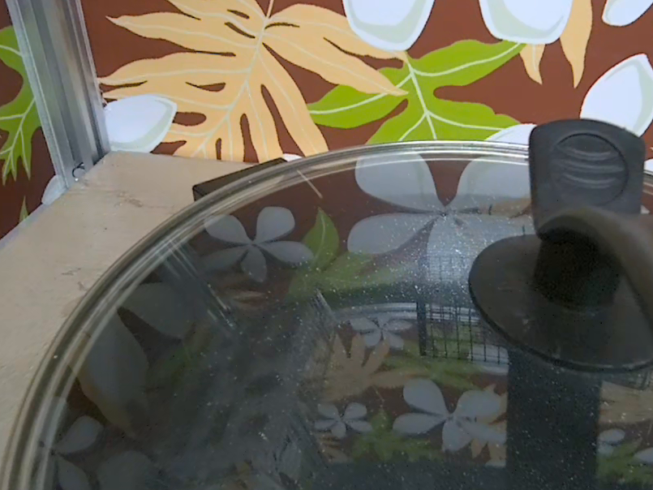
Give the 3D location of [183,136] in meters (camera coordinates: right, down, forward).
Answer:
(-0.128, -0.093, 0.539)

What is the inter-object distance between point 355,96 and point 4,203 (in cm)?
29.4

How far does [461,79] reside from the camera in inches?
18.38

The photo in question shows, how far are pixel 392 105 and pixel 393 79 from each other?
22mm

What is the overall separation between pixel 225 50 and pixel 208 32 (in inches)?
0.71

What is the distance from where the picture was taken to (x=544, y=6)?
428mm

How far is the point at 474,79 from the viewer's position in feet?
1.525

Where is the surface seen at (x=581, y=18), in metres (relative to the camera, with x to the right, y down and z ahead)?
(0.207, -0.171, 0.427)

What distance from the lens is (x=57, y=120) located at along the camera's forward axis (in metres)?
0.515

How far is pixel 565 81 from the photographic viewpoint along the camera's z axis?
1.481 ft

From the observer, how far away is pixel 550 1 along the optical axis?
1.395 ft

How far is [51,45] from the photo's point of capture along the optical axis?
48.6 centimetres

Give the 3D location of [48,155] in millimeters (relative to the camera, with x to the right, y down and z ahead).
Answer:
(-239, -72, 525)

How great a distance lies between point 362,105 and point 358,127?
0.020 meters

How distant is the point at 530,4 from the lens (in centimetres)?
42.9

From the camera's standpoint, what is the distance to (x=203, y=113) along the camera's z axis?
52.5 centimetres
